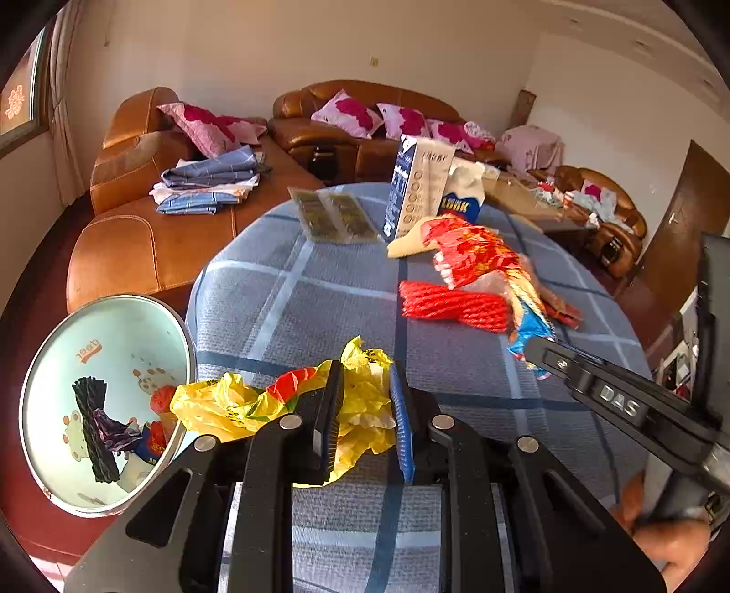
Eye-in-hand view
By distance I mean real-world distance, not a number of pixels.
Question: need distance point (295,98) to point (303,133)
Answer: approx 2.2 ft

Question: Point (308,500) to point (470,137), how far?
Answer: roughly 10.0 ft

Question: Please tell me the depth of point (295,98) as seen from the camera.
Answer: It's 5.9 ft away.

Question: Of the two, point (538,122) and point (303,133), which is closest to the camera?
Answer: I'd say point (303,133).

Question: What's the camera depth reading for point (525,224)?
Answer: Roughly 1.6 ft.

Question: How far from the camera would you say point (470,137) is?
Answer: Estimated at 7.7 ft.

